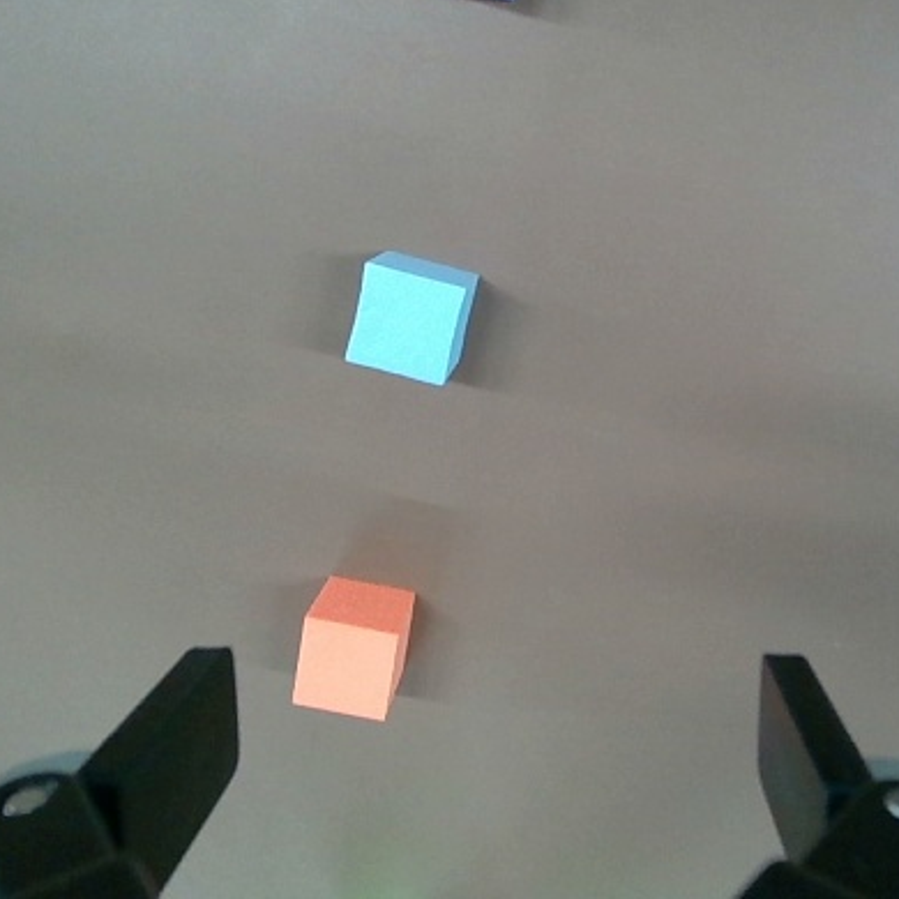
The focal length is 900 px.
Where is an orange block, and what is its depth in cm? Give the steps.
Pixel: (358, 623)
Endpoints: (340, 711), (365, 584)
Apparent span = √((365 − 340)² + (711 − 584)²) = 129 px
Physical span ≈ 8.0 cm
Distance = focal length × physical span / apparent span = 900 × 8.0 / 129 = 55.8 cm
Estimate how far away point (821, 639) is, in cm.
61.7
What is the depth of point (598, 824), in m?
0.652
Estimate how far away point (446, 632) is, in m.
0.621
